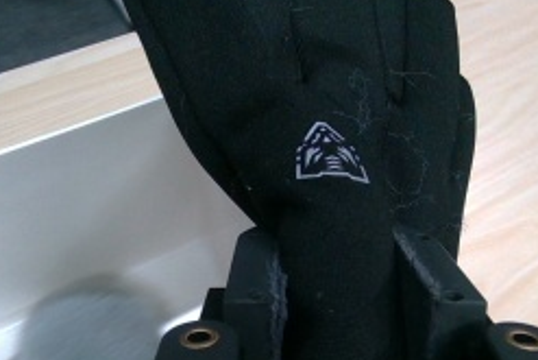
1. How much distance separates the camera from the white logo at [325, 156], in cm? No need to be exact. Tell me briefly.
It's roughly 9 cm from the lens.
